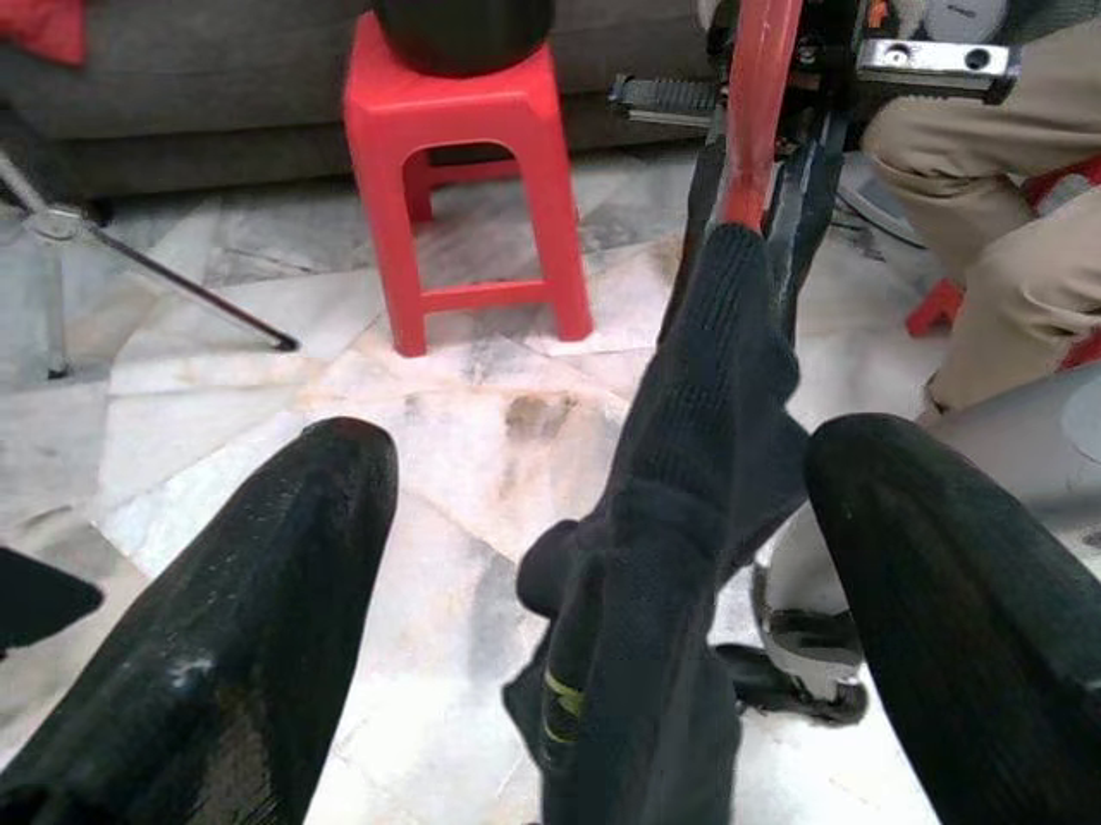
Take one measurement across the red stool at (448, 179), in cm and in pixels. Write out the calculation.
Real size ~ 28.8 cm
Edge pixels: (362, 192), (568, 163)
Apparent size = sqrt((568 - 362)**2 + (192 - 163)**2) = 208 px
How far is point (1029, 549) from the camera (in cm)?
6.6
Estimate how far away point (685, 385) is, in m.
0.11
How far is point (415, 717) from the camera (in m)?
0.86
